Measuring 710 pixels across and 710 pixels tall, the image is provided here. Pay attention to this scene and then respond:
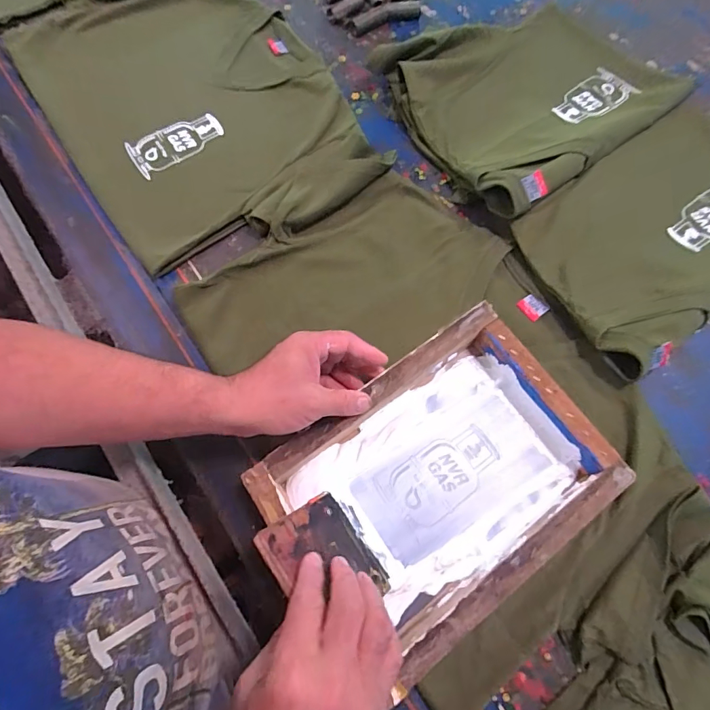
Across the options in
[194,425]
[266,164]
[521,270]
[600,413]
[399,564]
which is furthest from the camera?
[266,164]

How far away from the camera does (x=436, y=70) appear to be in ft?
1.988

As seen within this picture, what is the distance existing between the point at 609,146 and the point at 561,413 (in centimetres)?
38.0

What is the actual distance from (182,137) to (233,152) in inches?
3.95

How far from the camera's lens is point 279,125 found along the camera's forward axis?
651mm

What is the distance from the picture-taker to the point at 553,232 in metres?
0.533

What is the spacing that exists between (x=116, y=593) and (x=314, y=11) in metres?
0.810

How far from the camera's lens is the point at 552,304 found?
20.67 inches

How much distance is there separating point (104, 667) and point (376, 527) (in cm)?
24.3

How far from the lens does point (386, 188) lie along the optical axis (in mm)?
570

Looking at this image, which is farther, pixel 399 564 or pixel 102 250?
pixel 102 250

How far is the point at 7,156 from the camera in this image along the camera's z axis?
24.83 inches

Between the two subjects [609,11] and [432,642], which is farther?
[609,11]

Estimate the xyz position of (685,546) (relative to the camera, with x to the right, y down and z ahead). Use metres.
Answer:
(0.308, 0.177, 0.416)

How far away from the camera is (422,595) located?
0.420 metres

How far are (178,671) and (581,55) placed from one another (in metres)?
0.874

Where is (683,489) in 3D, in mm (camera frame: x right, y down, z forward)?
(324, 132, 439)

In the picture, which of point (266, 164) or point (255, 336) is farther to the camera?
point (266, 164)

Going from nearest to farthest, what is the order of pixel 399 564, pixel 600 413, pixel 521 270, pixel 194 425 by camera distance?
1. pixel 194 425
2. pixel 399 564
3. pixel 600 413
4. pixel 521 270

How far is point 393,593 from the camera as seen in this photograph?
41.7 cm

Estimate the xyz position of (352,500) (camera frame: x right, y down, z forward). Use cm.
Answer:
(-0.2, 14.4, 44.8)

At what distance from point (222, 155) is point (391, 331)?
1.434ft

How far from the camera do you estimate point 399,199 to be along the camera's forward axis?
565mm
